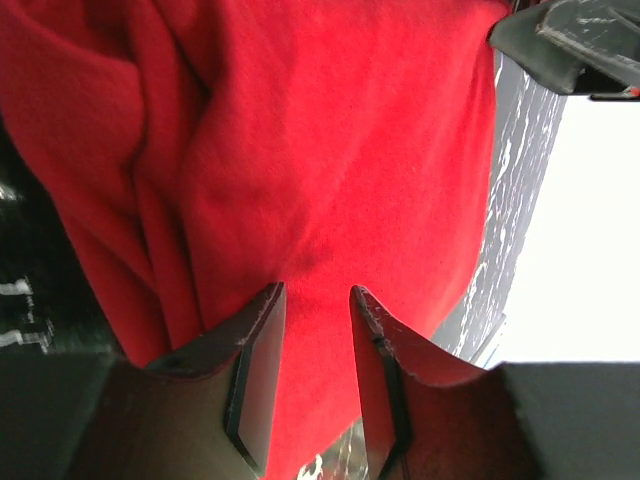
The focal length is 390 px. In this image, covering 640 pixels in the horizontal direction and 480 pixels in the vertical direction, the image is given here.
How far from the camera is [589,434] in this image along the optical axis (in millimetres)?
31

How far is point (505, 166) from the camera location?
16.42 inches

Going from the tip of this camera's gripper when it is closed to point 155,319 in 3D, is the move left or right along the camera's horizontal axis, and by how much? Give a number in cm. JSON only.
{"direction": "left", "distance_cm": 4.7}

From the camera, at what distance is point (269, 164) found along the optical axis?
10.7cm

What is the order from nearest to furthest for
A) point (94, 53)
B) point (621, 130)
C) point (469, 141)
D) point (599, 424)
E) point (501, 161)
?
point (599, 424) < point (94, 53) < point (469, 141) < point (501, 161) < point (621, 130)

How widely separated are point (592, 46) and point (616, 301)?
0.638 metres

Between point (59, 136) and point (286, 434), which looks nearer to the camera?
point (59, 136)

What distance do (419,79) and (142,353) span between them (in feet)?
0.481

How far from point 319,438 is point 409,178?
0.453 feet

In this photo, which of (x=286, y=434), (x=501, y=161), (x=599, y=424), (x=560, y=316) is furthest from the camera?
(x=560, y=316)

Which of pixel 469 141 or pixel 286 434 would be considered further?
pixel 469 141

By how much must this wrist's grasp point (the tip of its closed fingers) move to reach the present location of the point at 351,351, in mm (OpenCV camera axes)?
(16, 33, 40)

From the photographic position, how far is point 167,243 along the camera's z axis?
10.2cm

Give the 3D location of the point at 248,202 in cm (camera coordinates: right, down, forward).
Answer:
(-2.0, -1.1, 10.9)

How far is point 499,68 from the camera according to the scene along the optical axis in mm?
304

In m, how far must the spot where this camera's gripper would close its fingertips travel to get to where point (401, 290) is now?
0.076

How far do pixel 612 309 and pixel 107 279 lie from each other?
0.827m

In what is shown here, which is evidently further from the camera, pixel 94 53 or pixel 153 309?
pixel 153 309

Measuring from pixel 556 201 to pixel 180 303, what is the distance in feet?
2.387

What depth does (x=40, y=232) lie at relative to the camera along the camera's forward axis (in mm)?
98

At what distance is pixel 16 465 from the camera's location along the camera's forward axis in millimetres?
29

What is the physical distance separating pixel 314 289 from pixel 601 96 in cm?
23.5

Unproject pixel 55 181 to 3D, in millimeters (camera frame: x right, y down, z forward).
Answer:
(-60, -14, 87)

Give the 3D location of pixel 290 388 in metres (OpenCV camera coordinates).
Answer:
(-0.013, 0.061, 0.165)

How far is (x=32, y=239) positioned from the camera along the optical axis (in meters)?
0.097

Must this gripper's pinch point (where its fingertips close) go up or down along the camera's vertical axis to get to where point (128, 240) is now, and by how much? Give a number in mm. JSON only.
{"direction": "up", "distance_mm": 20}

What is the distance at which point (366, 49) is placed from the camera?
130mm
